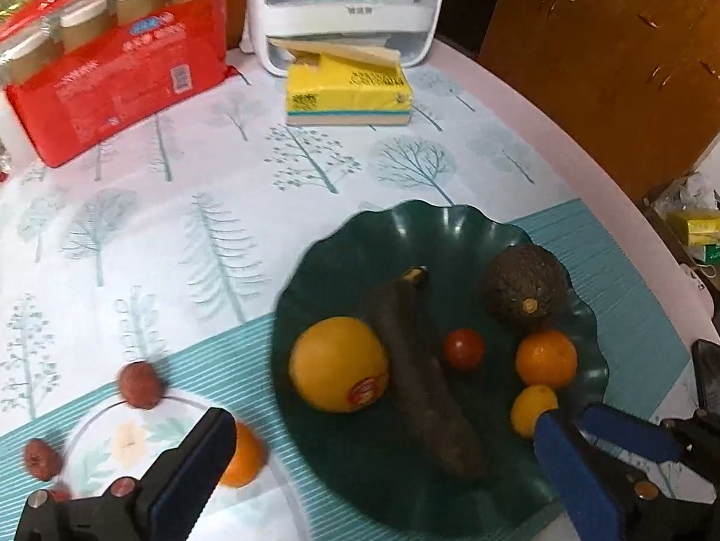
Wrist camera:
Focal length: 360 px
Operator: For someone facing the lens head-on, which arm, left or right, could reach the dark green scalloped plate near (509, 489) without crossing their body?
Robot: left
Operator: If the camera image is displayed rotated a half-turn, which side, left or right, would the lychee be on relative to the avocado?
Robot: right
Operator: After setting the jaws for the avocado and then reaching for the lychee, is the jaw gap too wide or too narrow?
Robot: too wide
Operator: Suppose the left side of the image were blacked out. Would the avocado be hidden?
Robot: no
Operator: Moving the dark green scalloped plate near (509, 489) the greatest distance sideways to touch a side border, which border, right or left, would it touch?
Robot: left
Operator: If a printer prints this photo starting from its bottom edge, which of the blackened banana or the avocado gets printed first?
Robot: the blackened banana
